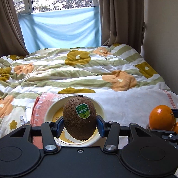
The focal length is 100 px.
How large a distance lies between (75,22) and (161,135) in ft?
5.030

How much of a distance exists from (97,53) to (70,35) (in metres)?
0.593

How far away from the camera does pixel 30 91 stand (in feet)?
2.397

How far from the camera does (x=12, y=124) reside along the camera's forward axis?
1.608ft

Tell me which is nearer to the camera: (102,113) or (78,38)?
(102,113)

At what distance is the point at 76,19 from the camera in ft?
3.918

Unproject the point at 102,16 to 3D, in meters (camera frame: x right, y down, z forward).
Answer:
(0.189, -0.913, 1.029)

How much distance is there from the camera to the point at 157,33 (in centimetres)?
90.2

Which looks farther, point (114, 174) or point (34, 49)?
point (34, 49)

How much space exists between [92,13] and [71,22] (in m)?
0.327

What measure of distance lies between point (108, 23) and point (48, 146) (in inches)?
52.85

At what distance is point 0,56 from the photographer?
992 mm

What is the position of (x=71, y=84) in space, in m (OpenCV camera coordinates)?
(-0.131, -0.036, 0.761)

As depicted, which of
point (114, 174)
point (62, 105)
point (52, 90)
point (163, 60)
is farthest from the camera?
point (163, 60)

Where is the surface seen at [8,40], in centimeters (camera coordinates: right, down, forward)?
(-112.7, -72.8, 99.8)

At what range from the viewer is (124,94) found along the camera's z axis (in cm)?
43.2

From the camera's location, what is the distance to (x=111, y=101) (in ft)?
1.315

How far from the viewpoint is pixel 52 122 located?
0.347ft

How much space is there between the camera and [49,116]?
0.323 m

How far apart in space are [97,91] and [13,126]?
24.20 inches

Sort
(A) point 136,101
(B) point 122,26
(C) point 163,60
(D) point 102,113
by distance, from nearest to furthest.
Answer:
(D) point 102,113 → (A) point 136,101 → (C) point 163,60 → (B) point 122,26

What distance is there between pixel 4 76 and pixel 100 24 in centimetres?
139.9

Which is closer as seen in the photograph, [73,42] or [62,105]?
[62,105]
